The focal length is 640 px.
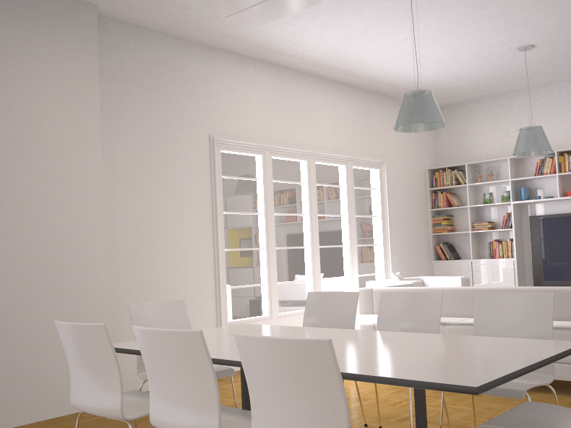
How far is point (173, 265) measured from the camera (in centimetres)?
632

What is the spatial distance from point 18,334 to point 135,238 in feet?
4.73

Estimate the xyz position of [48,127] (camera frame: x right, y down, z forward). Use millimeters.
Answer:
(-1946, -708, 5272)

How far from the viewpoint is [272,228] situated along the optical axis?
7.44 meters

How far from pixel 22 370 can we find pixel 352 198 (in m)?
4.92

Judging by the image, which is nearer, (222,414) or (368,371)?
(368,371)

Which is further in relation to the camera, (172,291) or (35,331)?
(172,291)

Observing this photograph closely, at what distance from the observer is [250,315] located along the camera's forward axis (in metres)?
7.12

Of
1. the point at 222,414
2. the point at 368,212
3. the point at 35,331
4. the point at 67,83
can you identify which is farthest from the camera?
the point at 368,212

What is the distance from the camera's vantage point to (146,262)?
6095 mm

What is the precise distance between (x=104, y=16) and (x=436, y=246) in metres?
6.26

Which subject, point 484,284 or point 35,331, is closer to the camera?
point 35,331

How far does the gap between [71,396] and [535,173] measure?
754 cm

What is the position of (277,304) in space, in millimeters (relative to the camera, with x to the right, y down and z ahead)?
(-96, 1040, 7396)

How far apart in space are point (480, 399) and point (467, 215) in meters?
5.32

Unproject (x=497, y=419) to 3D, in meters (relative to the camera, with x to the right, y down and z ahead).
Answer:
(0.89, 0.86, 2.66)

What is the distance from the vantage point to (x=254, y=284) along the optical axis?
23.7 ft

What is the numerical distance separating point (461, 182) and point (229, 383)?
5336 millimetres

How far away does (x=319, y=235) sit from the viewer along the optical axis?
813cm

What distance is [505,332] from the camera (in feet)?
12.3

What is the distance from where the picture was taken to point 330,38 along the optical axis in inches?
271

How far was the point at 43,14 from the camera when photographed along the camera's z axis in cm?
532

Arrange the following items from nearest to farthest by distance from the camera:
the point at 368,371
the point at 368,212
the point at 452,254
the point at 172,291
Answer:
the point at 368,371, the point at 172,291, the point at 368,212, the point at 452,254
